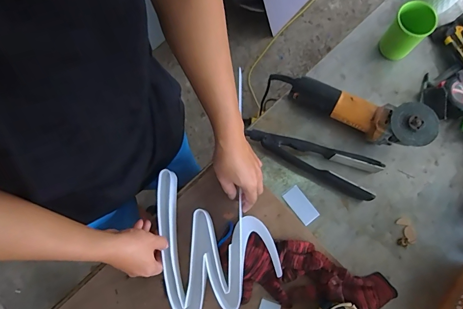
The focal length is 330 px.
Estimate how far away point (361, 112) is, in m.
0.623
